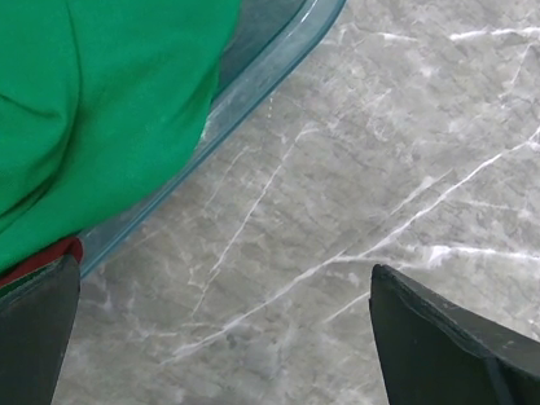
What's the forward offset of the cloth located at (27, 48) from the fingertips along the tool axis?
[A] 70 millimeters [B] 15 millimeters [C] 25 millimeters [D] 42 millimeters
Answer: A
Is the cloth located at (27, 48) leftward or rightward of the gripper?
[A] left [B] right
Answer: A
